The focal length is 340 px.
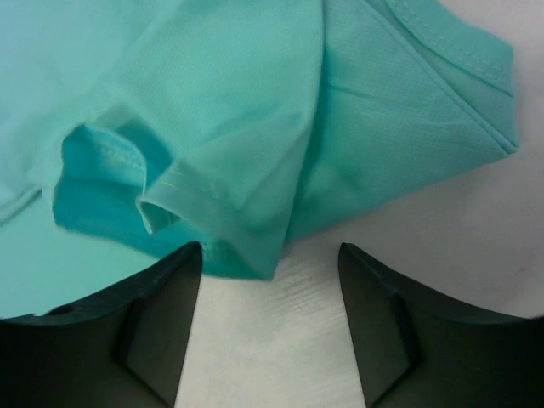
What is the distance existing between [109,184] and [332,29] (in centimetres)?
11.5

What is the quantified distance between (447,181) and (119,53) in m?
0.163

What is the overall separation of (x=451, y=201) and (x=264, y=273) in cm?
7.9

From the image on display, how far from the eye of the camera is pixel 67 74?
0.182m

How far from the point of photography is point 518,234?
0.125m

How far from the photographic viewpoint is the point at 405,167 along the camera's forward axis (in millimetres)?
126

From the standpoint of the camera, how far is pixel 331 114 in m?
0.125

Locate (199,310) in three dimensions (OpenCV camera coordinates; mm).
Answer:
(-38, 59, 181)

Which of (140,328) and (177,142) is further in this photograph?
(177,142)

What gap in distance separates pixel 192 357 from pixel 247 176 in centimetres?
12.3

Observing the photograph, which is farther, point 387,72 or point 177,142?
point 177,142

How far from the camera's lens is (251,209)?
0.125 meters

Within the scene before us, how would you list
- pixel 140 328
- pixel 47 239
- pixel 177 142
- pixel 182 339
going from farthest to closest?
pixel 47 239 > pixel 177 142 > pixel 182 339 > pixel 140 328

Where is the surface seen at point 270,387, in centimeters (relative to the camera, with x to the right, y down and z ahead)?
(0.0, 9.7, 17.4)

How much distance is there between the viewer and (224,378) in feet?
0.602

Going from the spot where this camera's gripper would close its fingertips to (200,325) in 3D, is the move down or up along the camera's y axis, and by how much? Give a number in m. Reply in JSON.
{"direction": "down", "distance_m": 0.049}

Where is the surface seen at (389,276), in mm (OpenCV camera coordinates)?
(36, 22, 99)

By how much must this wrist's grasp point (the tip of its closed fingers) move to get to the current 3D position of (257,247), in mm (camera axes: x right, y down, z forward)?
(-2, -1, -19)

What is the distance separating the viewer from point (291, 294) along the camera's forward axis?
0.161 metres

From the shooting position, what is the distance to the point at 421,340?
0.223 ft

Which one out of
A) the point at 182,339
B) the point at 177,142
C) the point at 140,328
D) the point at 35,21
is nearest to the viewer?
the point at 140,328

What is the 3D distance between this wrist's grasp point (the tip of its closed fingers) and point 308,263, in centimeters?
2.4

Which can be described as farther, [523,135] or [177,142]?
[177,142]

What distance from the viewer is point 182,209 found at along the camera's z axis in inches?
4.58

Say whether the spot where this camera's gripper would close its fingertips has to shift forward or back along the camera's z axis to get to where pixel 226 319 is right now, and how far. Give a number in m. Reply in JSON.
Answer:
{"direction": "forward", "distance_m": 0.027}

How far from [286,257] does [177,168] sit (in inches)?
2.65

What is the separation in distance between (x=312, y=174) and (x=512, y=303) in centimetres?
9.3
